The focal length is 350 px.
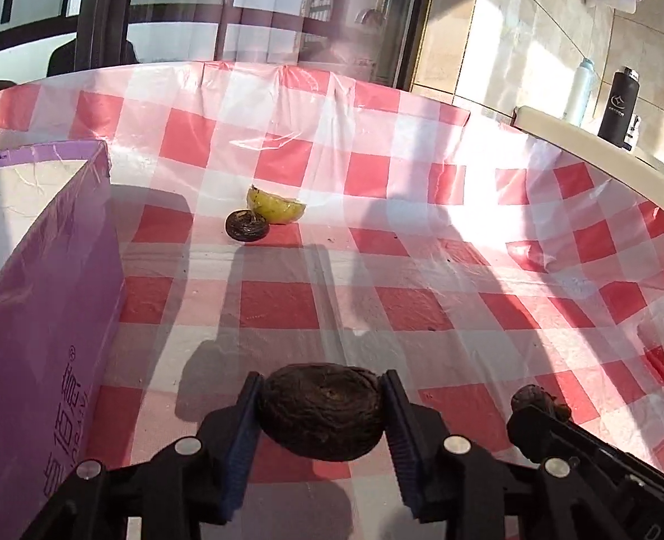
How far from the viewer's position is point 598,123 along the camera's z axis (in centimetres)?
55.8

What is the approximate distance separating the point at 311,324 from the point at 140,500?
192 millimetres

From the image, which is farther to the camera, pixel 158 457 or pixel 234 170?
pixel 234 170

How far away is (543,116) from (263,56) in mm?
561

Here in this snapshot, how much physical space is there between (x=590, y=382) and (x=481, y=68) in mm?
548

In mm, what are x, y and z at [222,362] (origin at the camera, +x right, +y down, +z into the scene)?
(-67, 56, 200)

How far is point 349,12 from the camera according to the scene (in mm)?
546

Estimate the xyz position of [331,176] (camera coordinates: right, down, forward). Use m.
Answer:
(-0.001, -0.110, 0.399)

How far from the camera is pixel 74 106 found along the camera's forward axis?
26.4 cm

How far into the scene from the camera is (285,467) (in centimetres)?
15.1

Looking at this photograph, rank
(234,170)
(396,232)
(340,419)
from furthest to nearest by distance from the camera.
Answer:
(396,232), (234,170), (340,419)

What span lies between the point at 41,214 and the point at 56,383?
0.211ft

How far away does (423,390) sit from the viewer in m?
0.210

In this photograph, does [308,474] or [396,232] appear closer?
[308,474]

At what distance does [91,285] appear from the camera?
147mm

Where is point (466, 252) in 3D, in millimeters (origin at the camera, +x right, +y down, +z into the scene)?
(164, -23, 401)

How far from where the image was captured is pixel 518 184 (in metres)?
0.445

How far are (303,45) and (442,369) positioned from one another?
2.062ft

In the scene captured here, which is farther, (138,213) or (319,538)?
(138,213)

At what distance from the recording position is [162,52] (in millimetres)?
422

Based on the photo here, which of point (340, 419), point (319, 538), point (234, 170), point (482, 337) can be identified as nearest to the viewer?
point (340, 419)

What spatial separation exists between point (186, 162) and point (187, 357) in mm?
228

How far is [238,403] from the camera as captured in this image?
0.308 ft
